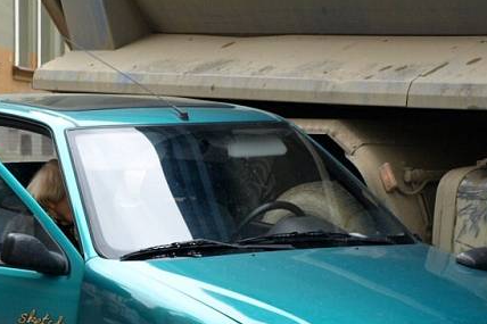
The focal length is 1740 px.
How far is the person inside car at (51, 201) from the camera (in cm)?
699.2
